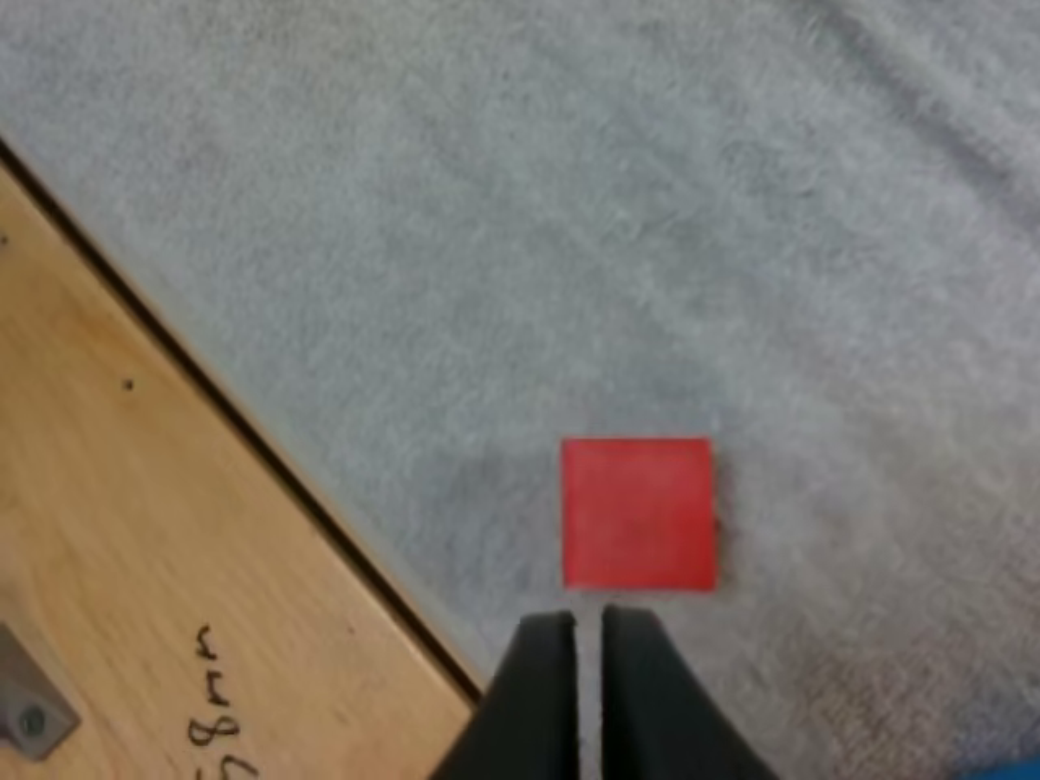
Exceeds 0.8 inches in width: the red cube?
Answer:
yes
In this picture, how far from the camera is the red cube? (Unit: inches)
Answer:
9.8 inches
